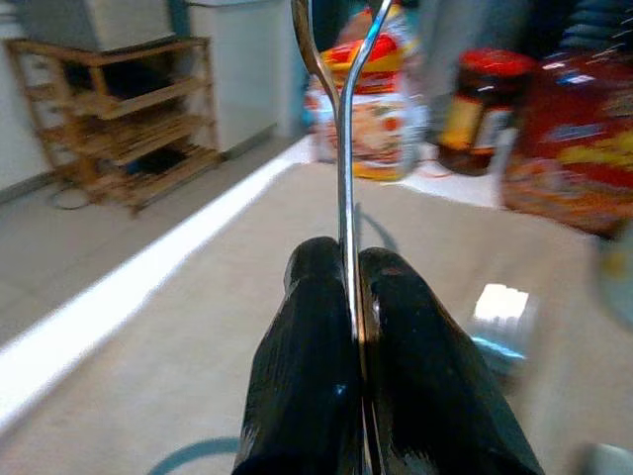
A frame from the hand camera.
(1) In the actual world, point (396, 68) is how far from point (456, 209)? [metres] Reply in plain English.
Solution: approx 0.128 m
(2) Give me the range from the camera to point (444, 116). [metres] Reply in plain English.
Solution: It's roughly 0.371 m from the lens.
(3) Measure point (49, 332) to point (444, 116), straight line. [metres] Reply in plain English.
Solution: My estimate is 0.345 m.
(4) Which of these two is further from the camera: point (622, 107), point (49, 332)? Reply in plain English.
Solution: Point (622, 107) sits farther back.
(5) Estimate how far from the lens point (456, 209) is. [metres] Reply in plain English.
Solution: Roughly 0.347 m from the viewpoint.
